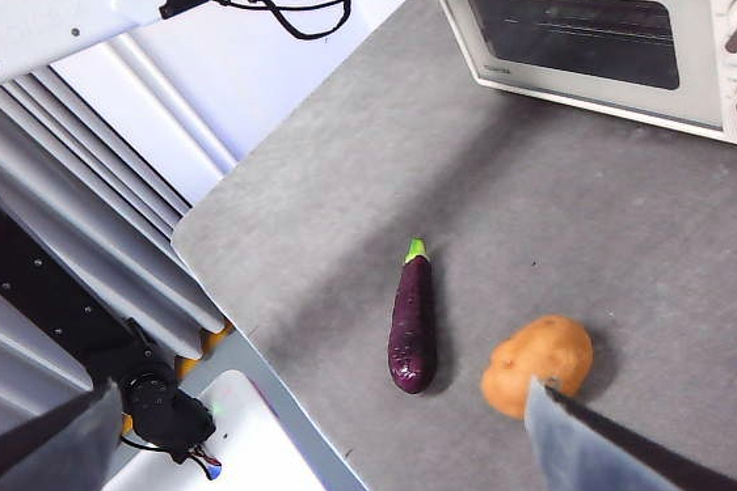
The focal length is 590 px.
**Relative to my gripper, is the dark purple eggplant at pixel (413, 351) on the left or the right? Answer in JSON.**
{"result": "right"}

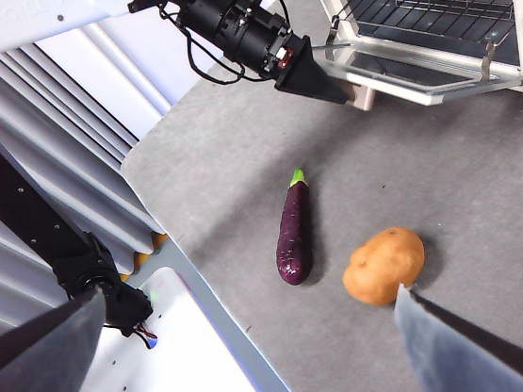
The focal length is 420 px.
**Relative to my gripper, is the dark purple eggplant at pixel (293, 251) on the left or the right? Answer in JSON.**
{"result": "right"}

